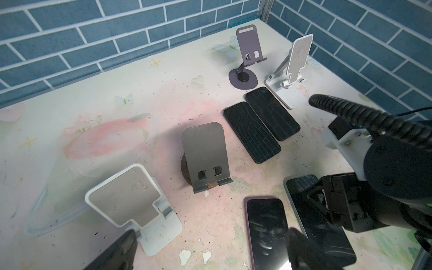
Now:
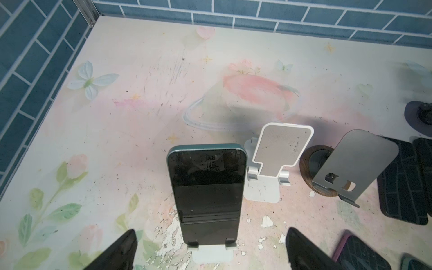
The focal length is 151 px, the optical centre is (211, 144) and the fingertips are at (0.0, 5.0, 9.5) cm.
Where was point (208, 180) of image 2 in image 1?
out of view
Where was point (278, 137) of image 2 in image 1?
[114, 194]
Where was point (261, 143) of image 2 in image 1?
[105, 211]
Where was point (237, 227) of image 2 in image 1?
out of view
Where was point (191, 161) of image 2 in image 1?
out of view
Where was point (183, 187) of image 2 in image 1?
out of view
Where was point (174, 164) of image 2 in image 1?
out of view
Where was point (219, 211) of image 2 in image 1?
out of view
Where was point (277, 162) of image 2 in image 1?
[143, 206]
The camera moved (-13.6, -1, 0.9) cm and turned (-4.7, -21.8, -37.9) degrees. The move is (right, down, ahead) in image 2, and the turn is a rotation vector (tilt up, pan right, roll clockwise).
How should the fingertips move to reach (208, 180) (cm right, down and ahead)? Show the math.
In image 1: out of view, so can't triangulate
Depth by eye: about 14.1 cm
Right of the camera: about -0.3 cm
Down from the camera: about 3.2 cm
Offset = (right, down, depth) - fingertips = (-0.3, 3.2, 14.1) - (0.0, 5.0, 9.5) = (-0.3, -1.8, 4.6) cm
Between the fingers? no
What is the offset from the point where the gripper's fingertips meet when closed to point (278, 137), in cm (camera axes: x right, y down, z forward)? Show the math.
In image 1: (114, 194)
Lens distortion: small
Without the rotation = (114, 194) rotated by (4.7, 21.8, 37.9) degrees = (175, 133)
Shift in x = 175 - 278 = -103 px
Pixels from centre = 175 - 211 = -36 px
Depth = (focal length * move right - pixels from centre * move ahead) / shift = (151 * (-13.6) - (-36) * 0.9) / (-103) = (-2053.6 - (-32.4)) / (-103) = -2021.2 / (-103) = 19.6 cm
Right of the camera = (x - centre x) * depth / focal length = (278 - 211) * 19.6 / 151 = 8.7 cm
Down from the camera = (y - centre y) * depth / focal length = (137 - 144) * 19.6 / 151 = -0.9 cm
Offset = (right, down, depth) - fingertips = (8.7, -0.9, 19.6) - (0.0, 5.0, 9.5) = (8.7, -5.9, 10.1) cm
Between the fingers? no
